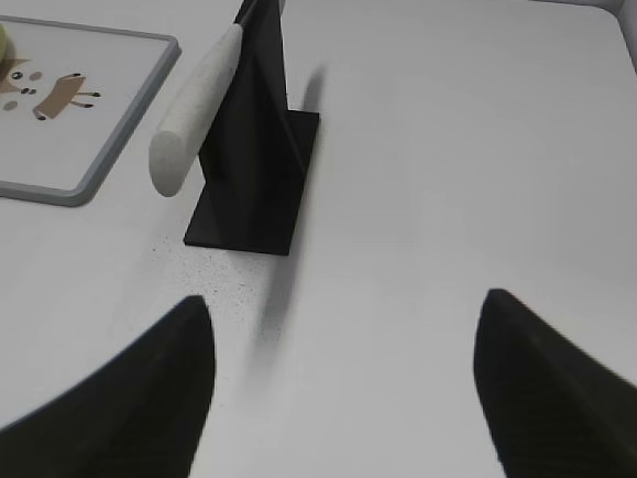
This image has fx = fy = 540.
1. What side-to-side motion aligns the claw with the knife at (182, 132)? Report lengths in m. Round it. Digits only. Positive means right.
-0.08
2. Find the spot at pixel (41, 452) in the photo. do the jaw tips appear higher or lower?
higher
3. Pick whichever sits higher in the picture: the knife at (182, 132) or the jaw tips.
the knife at (182, 132)
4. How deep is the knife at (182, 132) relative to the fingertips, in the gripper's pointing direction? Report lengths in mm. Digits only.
156
